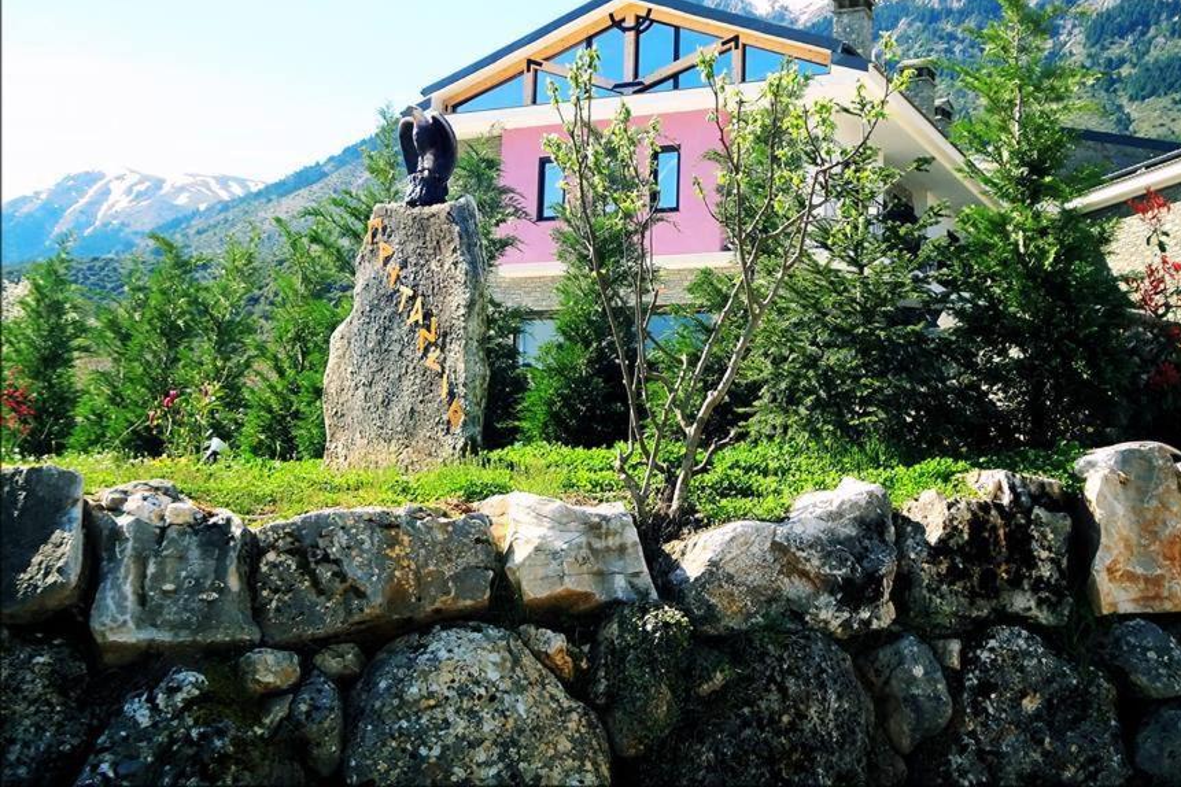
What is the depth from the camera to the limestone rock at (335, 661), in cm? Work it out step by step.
Edge pixels: (312, 661), (365, 661)
Physical span across the view ~ 28.0 cm
Apparent span = 365 - 312 = 53 px
Focal length ~ 1100 px
Distance = focal length * physical span / apparent span = 1100 * 28.0 / 53 = 581.1 cm
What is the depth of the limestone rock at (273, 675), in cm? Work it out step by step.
Edge pixels: (237, 671), (301, 671)
Physical span across the view ~ 31.7 cm
Apparent span = 301 - 237 = 64 px
Distance = focal length * physical span / apparent span = 1100 * 31.7 / 64 = 544.8 cm
